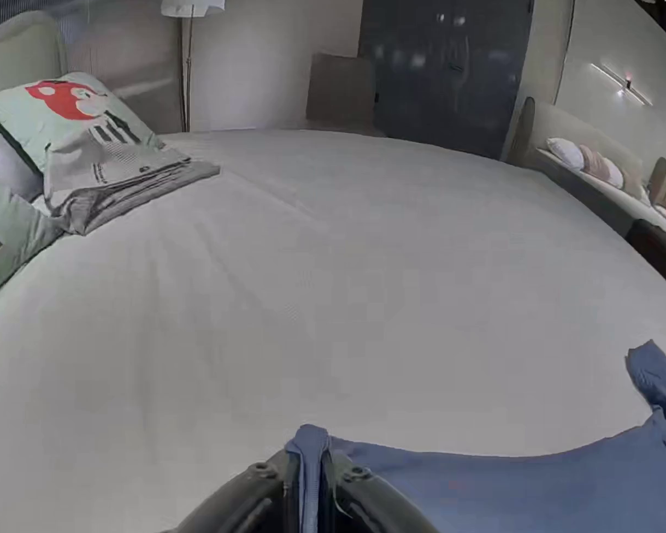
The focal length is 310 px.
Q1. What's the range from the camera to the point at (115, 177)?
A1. 523 mm.

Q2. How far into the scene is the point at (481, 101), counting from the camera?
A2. 2356 mm.

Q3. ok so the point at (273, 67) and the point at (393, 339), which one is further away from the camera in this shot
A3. The point at (273, 67).

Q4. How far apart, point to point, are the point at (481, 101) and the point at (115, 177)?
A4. 2838 mm.

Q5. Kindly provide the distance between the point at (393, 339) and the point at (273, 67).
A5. 2510 mm.

